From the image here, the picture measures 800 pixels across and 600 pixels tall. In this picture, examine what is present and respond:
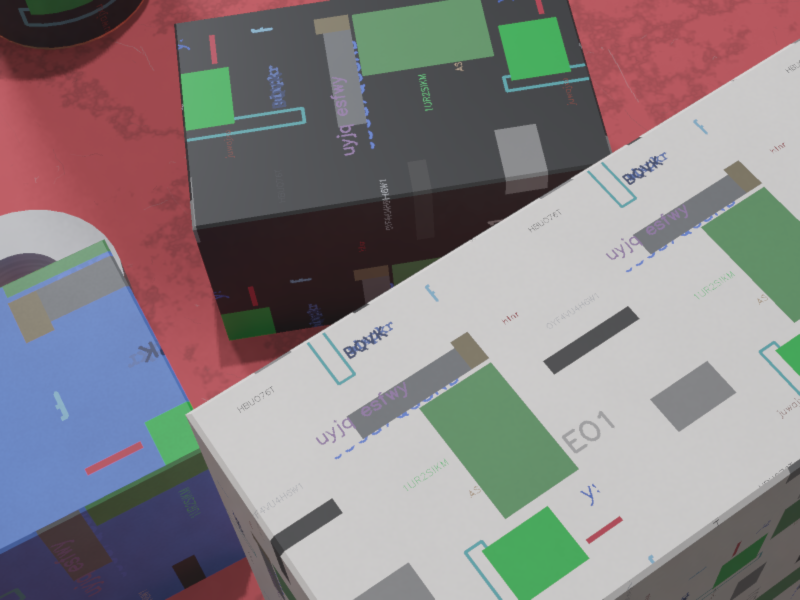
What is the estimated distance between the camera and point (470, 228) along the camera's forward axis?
1.323 feet

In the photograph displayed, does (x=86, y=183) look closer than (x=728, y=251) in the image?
No

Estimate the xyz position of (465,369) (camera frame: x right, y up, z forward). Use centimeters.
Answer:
(1.0, -1.0, 20.8)

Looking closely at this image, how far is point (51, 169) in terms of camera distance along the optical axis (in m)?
0.476

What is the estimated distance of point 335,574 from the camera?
0.631ft

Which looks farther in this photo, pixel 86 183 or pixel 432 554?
pixel 86 183

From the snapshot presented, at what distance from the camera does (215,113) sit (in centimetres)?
40.2

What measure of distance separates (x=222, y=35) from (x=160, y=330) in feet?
0.314

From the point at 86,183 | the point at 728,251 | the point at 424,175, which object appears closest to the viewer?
the point at 728,251

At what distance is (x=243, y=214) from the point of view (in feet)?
1.258

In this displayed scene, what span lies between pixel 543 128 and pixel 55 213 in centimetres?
16.1

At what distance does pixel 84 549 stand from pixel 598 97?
23.9 centimetres

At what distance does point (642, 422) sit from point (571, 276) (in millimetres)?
27

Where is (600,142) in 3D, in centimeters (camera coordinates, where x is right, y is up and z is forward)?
(5.6, 4.4, 38.9)

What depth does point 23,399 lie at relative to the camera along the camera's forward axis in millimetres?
346

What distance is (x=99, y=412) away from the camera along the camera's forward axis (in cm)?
34.3

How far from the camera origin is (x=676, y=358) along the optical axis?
20.7cm

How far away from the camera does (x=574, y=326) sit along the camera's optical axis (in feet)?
0.690

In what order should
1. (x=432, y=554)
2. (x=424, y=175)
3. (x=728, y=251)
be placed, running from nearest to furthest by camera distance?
(x=432, y=554), (x=728, y=251), (x=424, y=175)

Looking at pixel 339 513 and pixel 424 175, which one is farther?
pixel 424 175

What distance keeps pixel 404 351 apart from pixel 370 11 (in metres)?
0.230

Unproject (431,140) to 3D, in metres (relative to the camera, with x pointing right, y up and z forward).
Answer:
(0.009, 0.045, 0.393)

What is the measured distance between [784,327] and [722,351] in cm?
1.0
